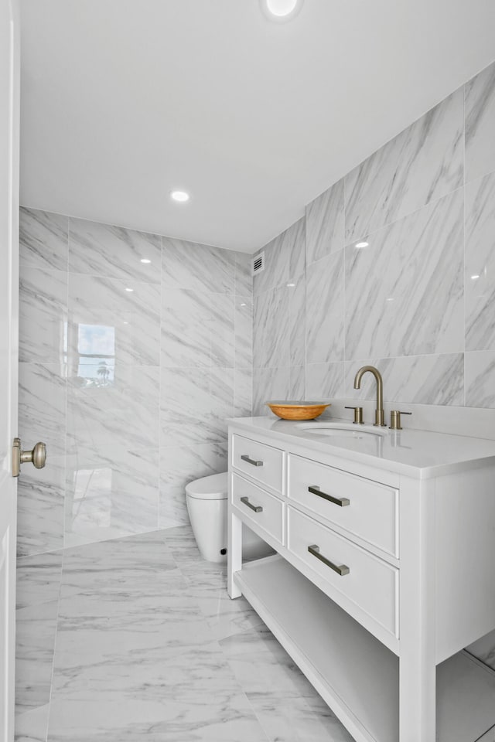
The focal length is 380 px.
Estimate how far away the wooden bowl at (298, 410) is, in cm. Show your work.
Edge pixels: (267, 405), (329, 405)
True size ≈ 30.7 cm
Size in pixels = 329 − 267 = 62 px
Depth = focal length × true size / size in pixels = 380 × 30.7 / 62 = 188.2 cm
